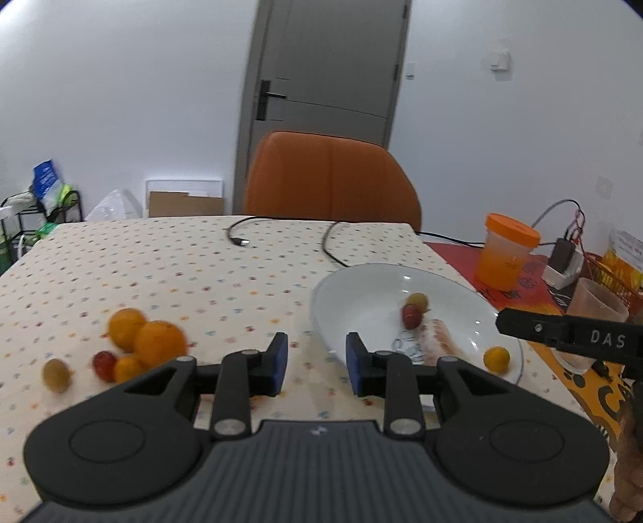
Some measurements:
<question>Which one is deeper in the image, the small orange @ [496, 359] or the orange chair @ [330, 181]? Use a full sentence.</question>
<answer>Between the orange chair @ [330, 181] and the small orange @ [496, 359], the object deeper in the scene is the orange chair.</answer>
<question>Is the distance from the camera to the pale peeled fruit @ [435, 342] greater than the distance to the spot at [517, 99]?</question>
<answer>no</answer>
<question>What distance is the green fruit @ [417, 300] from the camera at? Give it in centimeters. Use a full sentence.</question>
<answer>The green fruit @ [417, 300] appears at a camera distance of 30.9 cm.</answer>
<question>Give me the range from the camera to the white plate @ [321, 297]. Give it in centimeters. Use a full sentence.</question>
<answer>From where the picture was taken, the white plate @ [321, 297] is about 27.0 cm away.</answer>
